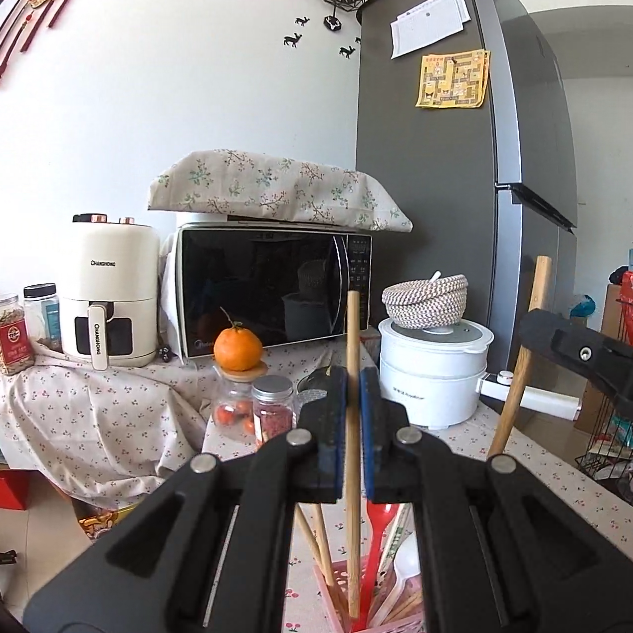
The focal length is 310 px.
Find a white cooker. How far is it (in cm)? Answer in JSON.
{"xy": [433, 371], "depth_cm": 50.9}
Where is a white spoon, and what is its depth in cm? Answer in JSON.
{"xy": [408, 547], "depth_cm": 17.7}
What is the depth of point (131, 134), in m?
0.595
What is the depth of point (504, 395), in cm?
49.3
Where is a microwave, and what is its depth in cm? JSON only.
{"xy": [275, 279], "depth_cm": 60.6}
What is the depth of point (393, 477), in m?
0.068
